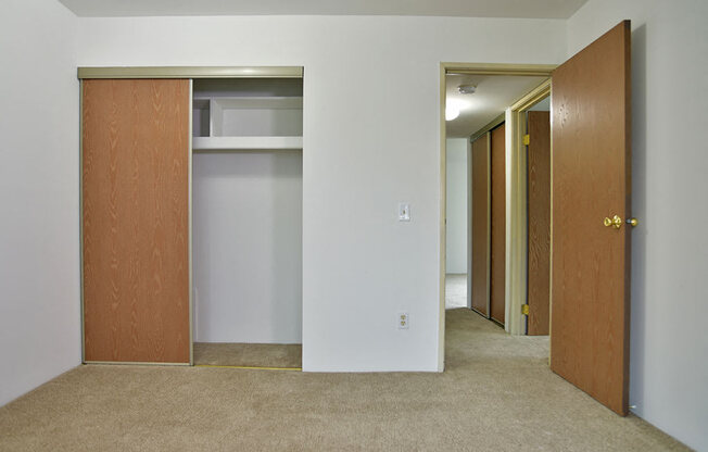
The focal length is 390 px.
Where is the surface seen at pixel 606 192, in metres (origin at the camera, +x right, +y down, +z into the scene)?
(1.27, -0.17, 1.99)

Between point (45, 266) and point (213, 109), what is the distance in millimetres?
1476

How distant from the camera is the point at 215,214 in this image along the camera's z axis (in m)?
3.05

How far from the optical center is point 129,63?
2529 millimetres

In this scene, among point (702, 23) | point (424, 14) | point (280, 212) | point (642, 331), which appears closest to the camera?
point (702, 23)

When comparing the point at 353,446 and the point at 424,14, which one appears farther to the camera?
the point at 424,14

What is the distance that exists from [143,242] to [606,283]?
2689 mm

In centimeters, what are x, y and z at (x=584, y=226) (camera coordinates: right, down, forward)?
(127, 0, 217)

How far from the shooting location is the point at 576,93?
2260mm

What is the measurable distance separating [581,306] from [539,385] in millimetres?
521

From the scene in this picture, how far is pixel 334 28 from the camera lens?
2484mm

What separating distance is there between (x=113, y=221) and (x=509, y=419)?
2.57 metres

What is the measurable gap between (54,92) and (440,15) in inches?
93.9

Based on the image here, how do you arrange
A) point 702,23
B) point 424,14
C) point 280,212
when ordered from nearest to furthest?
1. point 702,23
2. point 424,14
3. point 280,212

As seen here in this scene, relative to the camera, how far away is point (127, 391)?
2.16 meters

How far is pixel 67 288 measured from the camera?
8.04 ft

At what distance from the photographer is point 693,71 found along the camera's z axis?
1644mm

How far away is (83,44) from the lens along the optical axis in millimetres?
2529

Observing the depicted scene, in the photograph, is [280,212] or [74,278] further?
[280,212]

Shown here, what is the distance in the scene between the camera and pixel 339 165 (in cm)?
249

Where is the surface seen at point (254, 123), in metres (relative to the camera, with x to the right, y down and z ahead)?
(-0.77, -0.80, 3.06)

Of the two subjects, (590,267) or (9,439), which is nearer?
(9,439)

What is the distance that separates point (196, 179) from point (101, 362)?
1398 mm
